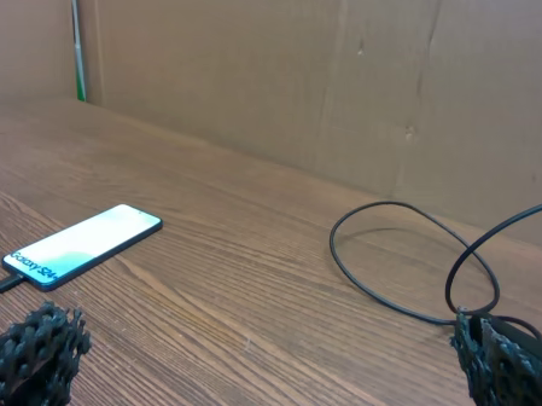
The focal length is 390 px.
Operator: By how much, and which way, is the phone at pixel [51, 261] off to the side of the gripper? A rough figure will do.
Robot: Left 23cm.
Operator: what depth is the phone at
A rough figure will do.
Robot: Roughly 39cm.
